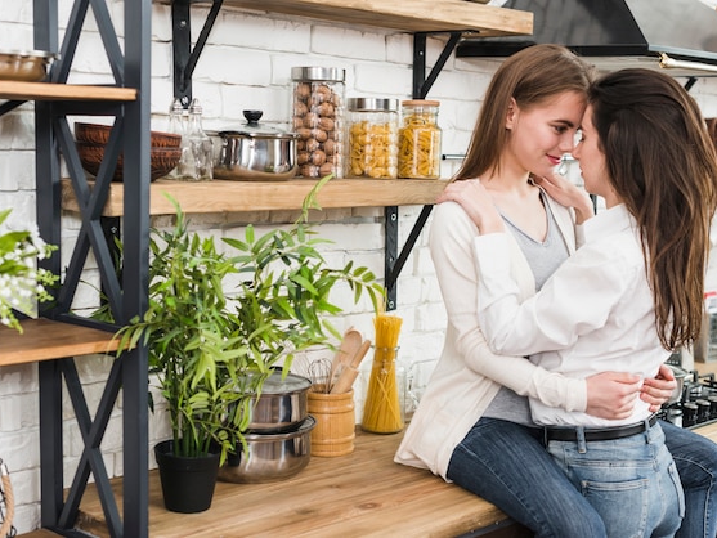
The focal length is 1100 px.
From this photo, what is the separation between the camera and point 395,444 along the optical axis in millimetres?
2615

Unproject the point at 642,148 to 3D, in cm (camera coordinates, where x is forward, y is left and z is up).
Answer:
(211, -55, 23)

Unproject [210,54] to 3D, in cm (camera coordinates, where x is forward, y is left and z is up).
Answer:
(232, 31, 45)

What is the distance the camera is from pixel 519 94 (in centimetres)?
237

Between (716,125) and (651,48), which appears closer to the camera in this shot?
(651,48)

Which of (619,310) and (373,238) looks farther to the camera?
(373,238)

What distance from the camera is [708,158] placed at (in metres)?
2.12

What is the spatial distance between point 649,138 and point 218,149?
84 centimetres

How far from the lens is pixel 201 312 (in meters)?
1.89

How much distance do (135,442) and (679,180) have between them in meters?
1.12

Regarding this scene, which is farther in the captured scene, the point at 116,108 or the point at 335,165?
the point at 335,165

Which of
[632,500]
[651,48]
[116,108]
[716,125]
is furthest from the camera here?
[716,125]

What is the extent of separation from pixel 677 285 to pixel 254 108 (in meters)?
0.98

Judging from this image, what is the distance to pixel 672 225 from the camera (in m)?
2.10

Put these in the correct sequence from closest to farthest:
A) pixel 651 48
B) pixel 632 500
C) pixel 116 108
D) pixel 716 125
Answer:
pixel 116 108
pixel 632 500
pixel 651 48
pixel 716 125

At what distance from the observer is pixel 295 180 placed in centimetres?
228

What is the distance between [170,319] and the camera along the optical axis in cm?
191

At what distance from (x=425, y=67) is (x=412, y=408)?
89cm

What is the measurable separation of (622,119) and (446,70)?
32.3 inches

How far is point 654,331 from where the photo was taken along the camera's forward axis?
217 cm

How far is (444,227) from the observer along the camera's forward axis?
7.66 feet

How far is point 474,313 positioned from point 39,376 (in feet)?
2.90

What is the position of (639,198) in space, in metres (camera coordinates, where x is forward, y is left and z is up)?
(2.12, -0.54, 0.14)
